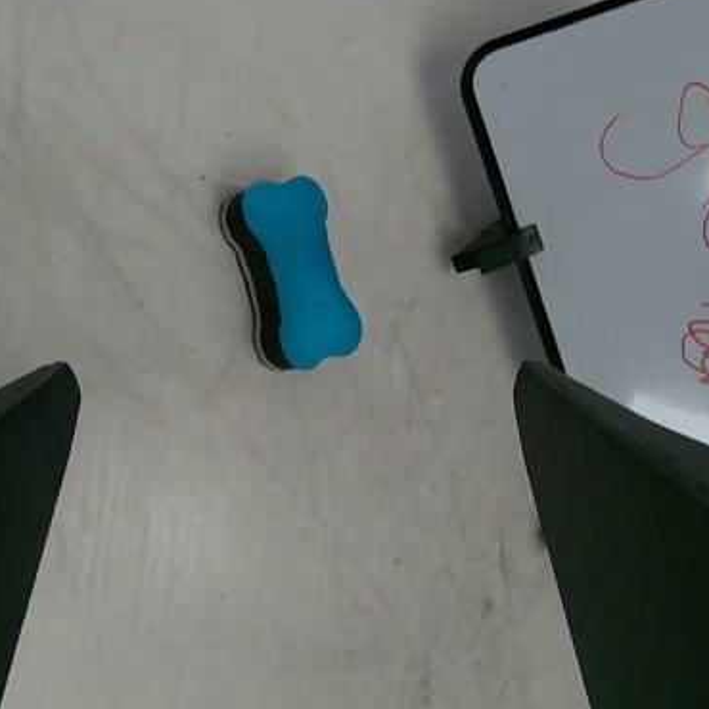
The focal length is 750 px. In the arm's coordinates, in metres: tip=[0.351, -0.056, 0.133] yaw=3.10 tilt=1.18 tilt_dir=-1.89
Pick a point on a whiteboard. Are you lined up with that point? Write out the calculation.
Whiteboard: at (700, 133)
Going straight down, the gripper lands at: (90, 411)
Gap right in the image ≈ 0.252 m
Gap up in the image ≈ 0.132 m
Image right, in the arm's axes = (cos(yaw), sin(yaw)) = (cos(3.10), sin(3.10)) = (-0.999, 0.042)
Image up, in the arm's axes = (-sin(yaw), cos(yaw)) = (-0.042, -0.999)
Move = gap right × image right + gap up × image up = 0.252 × (-0.999, 0.042) + 0.132 × (-0.042, -0.999) = (-0.257, -0.121) m
Target = tip + move = (0.351, -0.056) + (-0.257, -0.121) = (0.094, -0.177) m
Length of the move = √((-0.257)² + (-0.121)²) = 0.284 m
Lined up (within 0.02 m)? 0.284 ≥ 0.02, so no
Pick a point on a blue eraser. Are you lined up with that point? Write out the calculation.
Blue eraser: at (307, 320)
Going straight down, the gripper lands at: (90, 411)
Gap right in the image ≈ 0.075 m
Gap up in the image ≈ 0.035 m
Image right, in the arm's axes = (cos(yaw), sin(yaw)) = (cos(3.10), sin(3.10)) = (-0.999, 0.042)
Image up, in the arm's axes = (-sin(yaw), cos(yaw)) = (-0.042, -0.999)
Move = gap right × image right + gap up × image up = 0.075 × (-0.999, 0.042) + 0.035 × (-0.042, -0.999) = (-0.076, -0.032) m
Target = tip + move = (0.351, -0.056) + (-0.076, -0.032) = (0.275, -0.088) m
Length of the move = √((-0.076)² + (-0.032)²) = 0.082 m
Lined up (within 0.02 m)? 0.082 ≥ 0.02, so no
